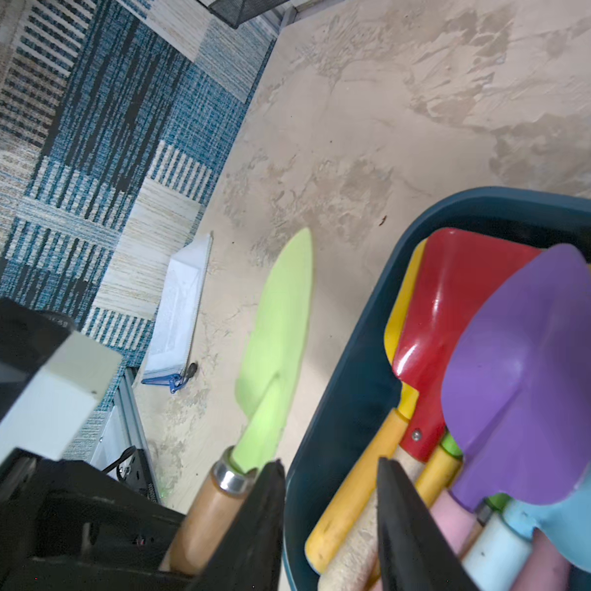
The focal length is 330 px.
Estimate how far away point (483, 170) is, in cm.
25.9
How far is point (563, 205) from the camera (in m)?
0.151
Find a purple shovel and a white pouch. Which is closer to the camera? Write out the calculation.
Purple shovel: at (526, 378), depth ~ 14.7 cm
White pouch: at (180, 311), depth ~ 58.9 cm
Compare the depths: 14.7 < 58.9
Closer: purple shovel
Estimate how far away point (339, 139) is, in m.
0.400
